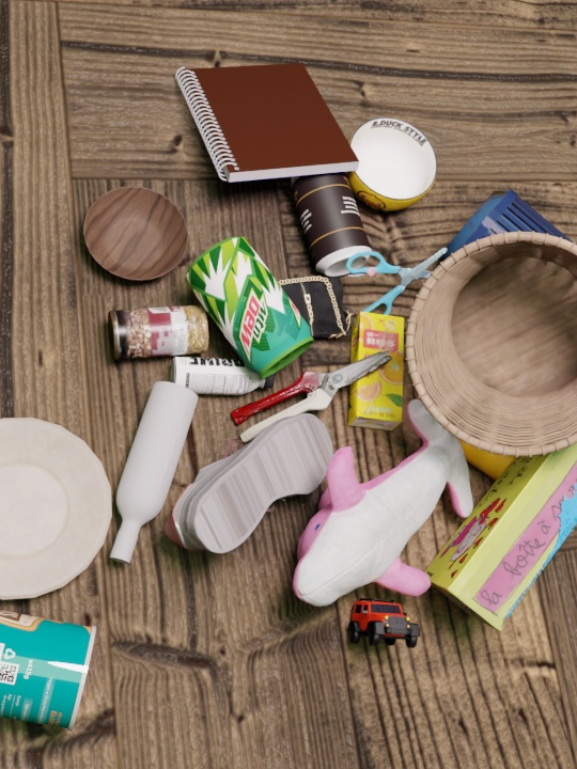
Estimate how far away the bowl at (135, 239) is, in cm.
114.2
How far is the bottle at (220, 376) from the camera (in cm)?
111.4
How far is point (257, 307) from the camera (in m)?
1.049
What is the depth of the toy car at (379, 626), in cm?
104.3
